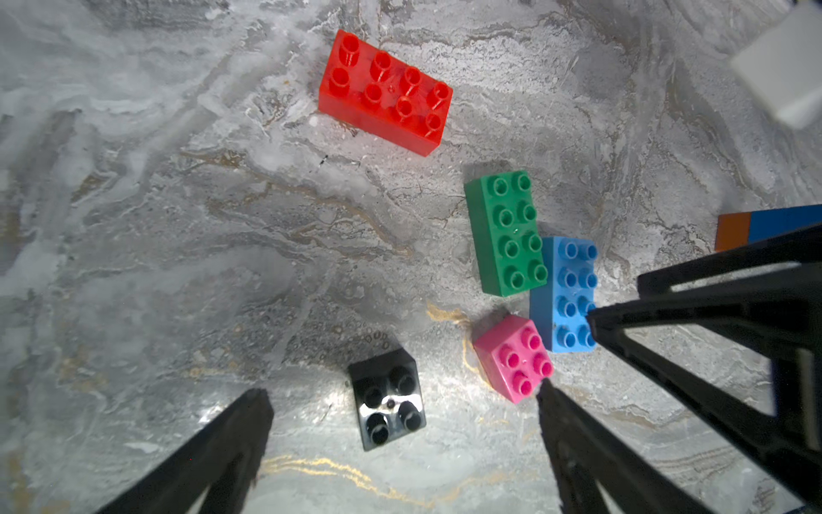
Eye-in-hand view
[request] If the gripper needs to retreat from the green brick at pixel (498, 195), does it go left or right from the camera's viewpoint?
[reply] left
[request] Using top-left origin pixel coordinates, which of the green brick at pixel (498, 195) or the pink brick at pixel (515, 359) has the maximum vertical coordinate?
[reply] the pink brick
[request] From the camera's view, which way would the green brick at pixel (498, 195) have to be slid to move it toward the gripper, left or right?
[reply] left
